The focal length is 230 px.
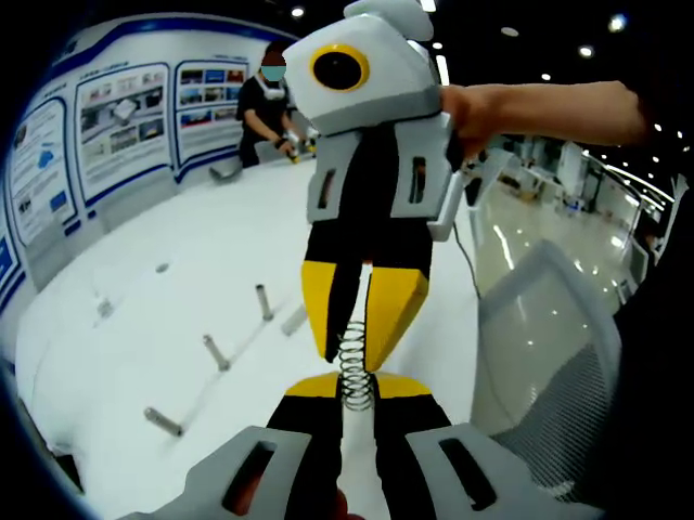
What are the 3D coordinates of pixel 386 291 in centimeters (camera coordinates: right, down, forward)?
(1.4, 1.0, 9.0)

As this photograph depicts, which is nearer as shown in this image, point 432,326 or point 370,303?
point 370,303

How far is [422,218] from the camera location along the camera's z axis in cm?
9.1

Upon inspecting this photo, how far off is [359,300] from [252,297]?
167mm

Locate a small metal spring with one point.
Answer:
(352,367)

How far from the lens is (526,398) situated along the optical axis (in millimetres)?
189

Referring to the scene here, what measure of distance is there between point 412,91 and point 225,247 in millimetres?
478

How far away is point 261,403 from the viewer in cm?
20.1

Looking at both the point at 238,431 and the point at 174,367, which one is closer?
the point at 238,431

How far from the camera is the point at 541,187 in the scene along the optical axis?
382.4cm

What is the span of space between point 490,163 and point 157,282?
1495mm

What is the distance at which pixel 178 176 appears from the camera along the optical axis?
1.604m

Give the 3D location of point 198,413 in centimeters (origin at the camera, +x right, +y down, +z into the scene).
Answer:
(-16.8, 16.4, 17.3)

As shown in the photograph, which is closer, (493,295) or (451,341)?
(451,341)

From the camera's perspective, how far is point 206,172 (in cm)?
191.1

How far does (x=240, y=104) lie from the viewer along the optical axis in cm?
105.4

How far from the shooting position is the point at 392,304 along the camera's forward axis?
0.088 meters

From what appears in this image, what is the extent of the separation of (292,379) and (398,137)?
24.9cm
